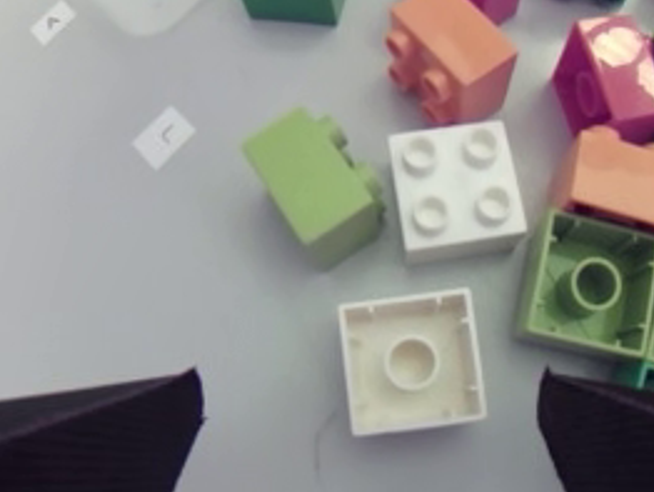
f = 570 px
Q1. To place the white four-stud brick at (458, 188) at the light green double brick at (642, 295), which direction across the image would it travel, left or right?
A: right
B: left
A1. A

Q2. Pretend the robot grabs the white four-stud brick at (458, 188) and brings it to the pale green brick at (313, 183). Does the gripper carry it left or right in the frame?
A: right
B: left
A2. B

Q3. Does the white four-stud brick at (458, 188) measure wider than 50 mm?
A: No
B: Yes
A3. A

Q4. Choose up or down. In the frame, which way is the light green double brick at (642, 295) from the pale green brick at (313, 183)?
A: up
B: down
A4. B

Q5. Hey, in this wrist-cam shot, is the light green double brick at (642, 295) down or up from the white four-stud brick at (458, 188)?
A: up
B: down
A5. B

